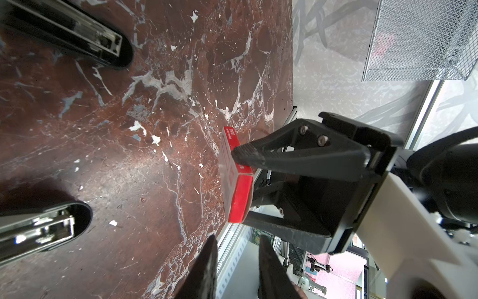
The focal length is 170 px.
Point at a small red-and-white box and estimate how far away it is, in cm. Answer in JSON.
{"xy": [236, 175], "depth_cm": 9.9}
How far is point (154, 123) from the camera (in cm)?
17.7
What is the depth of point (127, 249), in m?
0.173
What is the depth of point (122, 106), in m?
0.149
